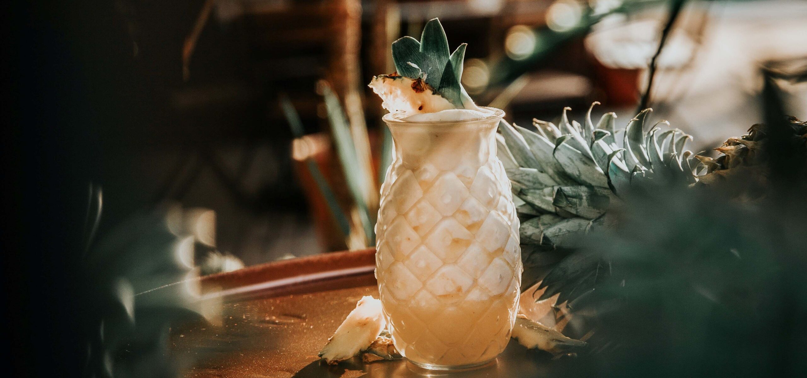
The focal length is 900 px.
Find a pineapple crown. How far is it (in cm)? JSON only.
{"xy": [432, 62], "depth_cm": 49.4}
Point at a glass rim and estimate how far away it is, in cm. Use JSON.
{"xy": [395, 121], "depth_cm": 48.7}
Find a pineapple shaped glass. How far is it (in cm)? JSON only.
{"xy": [448, 243], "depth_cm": 49.1}
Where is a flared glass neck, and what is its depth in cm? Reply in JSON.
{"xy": [444, 142], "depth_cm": 49.1}
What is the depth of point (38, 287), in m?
0.332
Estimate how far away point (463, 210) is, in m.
0.493
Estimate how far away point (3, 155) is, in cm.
32.4
